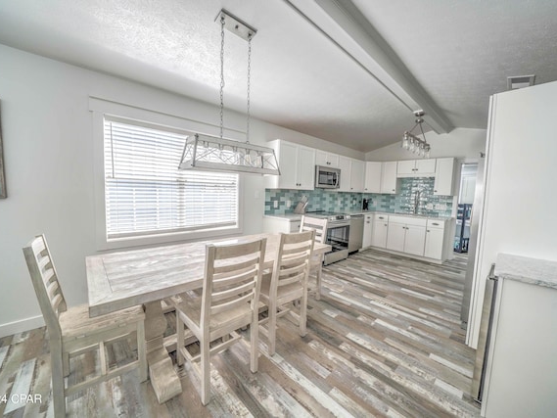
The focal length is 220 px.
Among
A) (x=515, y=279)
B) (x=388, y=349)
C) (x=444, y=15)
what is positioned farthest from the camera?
(x=388, y=349)

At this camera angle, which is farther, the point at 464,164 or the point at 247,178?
the point at 464,164

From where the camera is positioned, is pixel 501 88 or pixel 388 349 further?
pixel 501 88

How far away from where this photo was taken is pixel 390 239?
4.64m

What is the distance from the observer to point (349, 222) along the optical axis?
4195 millimetres

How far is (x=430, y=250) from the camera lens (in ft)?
13.5

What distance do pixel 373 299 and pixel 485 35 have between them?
2684mm

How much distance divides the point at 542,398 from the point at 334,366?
3.62 ft

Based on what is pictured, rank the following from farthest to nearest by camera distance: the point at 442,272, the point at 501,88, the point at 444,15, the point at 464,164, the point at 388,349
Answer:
the point at 464,164
the point at 442,272
the point at 501,88
the point at 388,349
the point at 444,15

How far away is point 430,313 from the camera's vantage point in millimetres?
2369

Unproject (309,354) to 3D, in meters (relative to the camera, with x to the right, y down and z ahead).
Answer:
(0.26, 1.17, 1.76)

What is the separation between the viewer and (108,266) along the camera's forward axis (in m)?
1.58

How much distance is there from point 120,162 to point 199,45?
57.5 inches

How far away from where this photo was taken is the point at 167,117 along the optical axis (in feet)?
8.55

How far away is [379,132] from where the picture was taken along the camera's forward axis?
433 cm

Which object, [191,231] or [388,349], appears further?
[191,231]

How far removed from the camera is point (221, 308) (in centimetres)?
137

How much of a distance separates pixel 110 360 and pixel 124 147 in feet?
6.55

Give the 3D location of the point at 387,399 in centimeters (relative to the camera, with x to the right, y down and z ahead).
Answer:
(70, 122, 138)

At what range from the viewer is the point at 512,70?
2.04 metres

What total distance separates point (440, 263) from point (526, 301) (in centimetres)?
347

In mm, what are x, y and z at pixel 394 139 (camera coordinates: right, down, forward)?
(2598, -1539, 4798)

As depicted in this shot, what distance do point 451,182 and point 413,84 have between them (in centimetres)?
253
